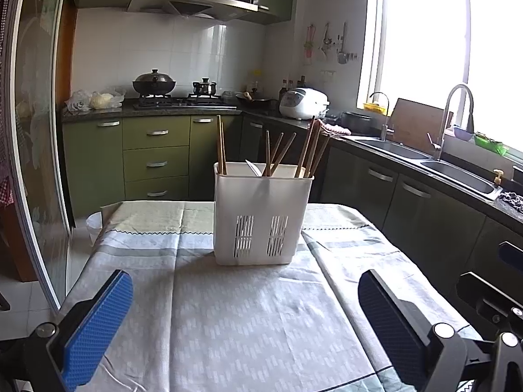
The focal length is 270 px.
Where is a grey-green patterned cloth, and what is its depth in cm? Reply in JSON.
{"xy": [263, 368], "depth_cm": 26.6}
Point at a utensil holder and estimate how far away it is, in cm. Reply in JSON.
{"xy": [258, 212], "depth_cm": 40.1}
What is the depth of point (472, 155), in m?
1.065
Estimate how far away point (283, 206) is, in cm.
40.3
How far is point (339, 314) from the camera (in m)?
0.349
